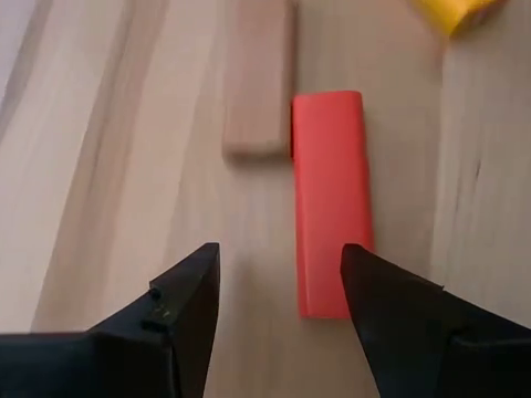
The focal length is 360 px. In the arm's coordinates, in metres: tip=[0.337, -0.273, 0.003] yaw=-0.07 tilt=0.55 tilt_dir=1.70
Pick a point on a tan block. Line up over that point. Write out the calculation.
Tan block: pixel (261, 72)
Spot straight below the gripper: (286, 266)
Error right in the picture ~ -0.007 m
Error up in the picture ~ 0.072 m
Picture right, in the arm's axes = (cos(yaw), sin(yaw)) = (cos(-0.07), sin(-0.07)) = (0.998, -0.070)
Picture up, in the arm's axes = (-sin(yaw), cos(yaw)) = (0.070, 0.998)
Move = error right * picture right + error up * picture up = -0.007 * (0.998, -0.070) + 0.072 * (0.070, 0.998) = (-0.002, 0.072) m
Target = tip + move = (0.337, -0.273) + (-0.002, 0.072) = (0.335, -0.201) m
Distance to move = sqrt((-0.002)**2 + 0.072**2) = 0.072 m
Already lined up (within 0.02 m)? 0.072 >= 0.02, so no
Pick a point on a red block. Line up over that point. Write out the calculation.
Red block: pixel (332, 199)
Spot straight below the gripper: (286, 266)
Error right in the picture ~ 0.017 m
Error up in the picture ~ 0.020 m
Picture right, in the arm's axes = (cos(yaw), sin(yaw)) = (cos(-0.07), sin(-0.07)) = (0.998, -0.070)
Picture up, in the arm's axes = (-sin(yaw), cos(yaw)) = (0.070, 0.998)
Move = error right * picture right + error up * picture up = 0.017 * (0.998, -0.070) + 0.020 * (0.070, 0.998) = (0.018, 0.019) m
Target = tip + move = (0.337, -0.273) + (0.018, 0.019) = (0.355, -0.254) m
Distance to move = sqrt(0.018**2 + 0.019**2) = 0.026 m
Already lined up (within 0.02 m)? 0.026 >= 0.02, so no
